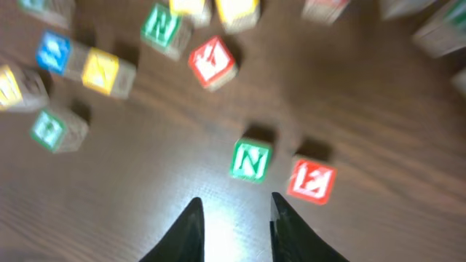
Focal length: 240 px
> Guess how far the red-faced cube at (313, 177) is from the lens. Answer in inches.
7.4 inches from the camera.
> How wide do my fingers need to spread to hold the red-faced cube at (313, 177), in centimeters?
3.3 centimeters wide.
